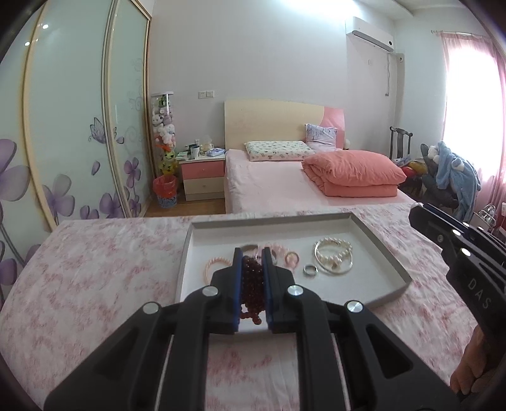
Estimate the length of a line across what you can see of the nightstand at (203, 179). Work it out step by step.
Actual size ≈ 46.4 cm
Opposite edges: (201, 155), (205, 199)
Size in the image = √((205 − 201)² + (199 − 155)²) = 44 px
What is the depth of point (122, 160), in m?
1.347
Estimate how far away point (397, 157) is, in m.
2.026
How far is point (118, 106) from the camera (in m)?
1.164
